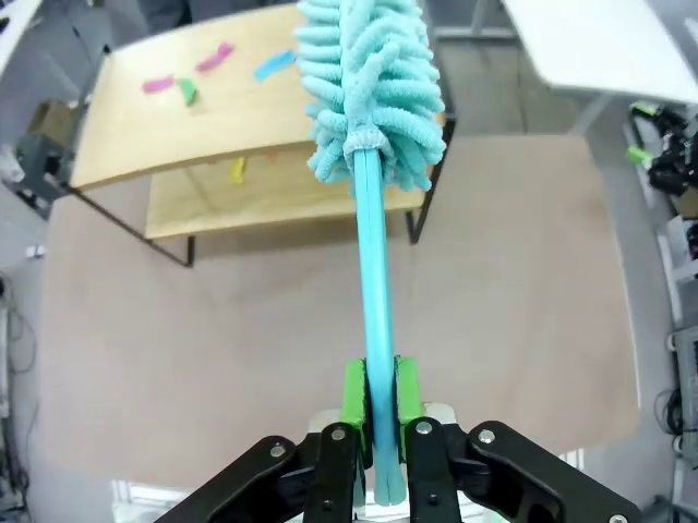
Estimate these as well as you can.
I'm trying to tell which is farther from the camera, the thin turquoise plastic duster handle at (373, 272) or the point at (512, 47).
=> The point at (512, 47).
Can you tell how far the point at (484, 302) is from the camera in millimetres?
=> 638 millimetres.
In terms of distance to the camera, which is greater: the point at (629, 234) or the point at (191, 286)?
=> The point at (629, 234).
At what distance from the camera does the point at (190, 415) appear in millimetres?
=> 609 millimetres.
